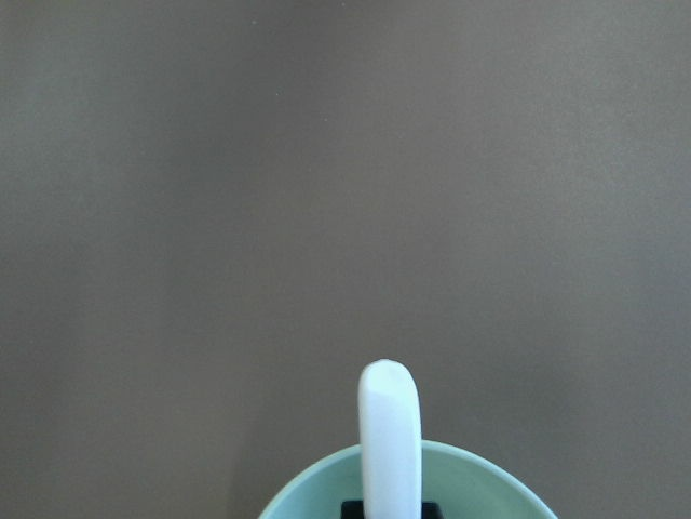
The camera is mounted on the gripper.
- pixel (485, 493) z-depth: 191 millimetres
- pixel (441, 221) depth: 267 millimetres
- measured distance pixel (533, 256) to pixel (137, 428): 225 millimetres
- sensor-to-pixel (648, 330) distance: 234 millimetres
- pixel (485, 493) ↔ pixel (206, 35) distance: 312 millimetres
